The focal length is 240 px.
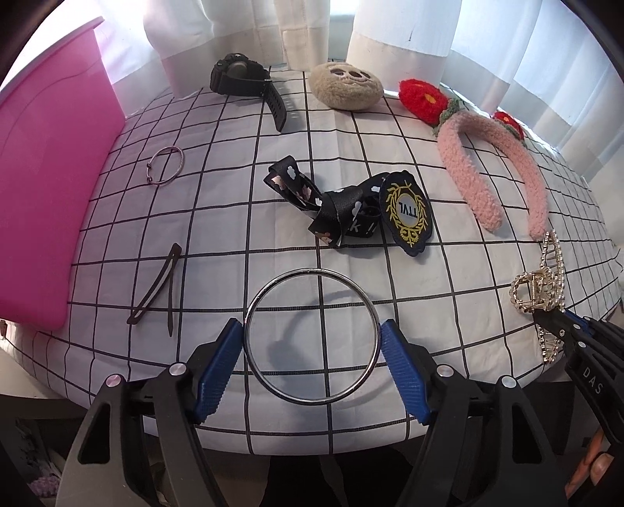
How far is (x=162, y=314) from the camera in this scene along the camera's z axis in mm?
139

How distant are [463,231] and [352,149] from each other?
4.57 inches

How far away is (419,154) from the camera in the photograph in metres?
0.193

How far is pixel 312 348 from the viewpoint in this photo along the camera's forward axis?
0.134m

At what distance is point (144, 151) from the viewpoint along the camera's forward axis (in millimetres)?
198

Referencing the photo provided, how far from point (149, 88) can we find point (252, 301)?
0.370m

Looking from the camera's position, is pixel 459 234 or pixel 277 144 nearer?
pixel 459 234

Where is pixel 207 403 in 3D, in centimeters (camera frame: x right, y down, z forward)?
(-3.5, 4.7, 6.4)

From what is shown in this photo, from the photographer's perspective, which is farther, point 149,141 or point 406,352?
point 149,141

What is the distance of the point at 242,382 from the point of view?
0.408ft

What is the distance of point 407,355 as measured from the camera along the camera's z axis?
83mm

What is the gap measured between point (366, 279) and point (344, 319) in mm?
29

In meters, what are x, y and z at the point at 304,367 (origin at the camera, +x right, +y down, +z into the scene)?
(-0.005, 0.062, 0.129)

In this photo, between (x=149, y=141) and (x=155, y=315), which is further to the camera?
(x=149, y=141)

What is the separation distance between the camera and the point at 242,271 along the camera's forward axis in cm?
15.1

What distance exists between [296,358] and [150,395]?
0.087 meters

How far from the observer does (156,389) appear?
0.057m

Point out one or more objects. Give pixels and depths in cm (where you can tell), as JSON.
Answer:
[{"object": "pink box", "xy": [54, 187]}, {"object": "large metal ring", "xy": [312, 336]}, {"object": "checked cloth", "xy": [449, 312], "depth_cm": 14.2}]
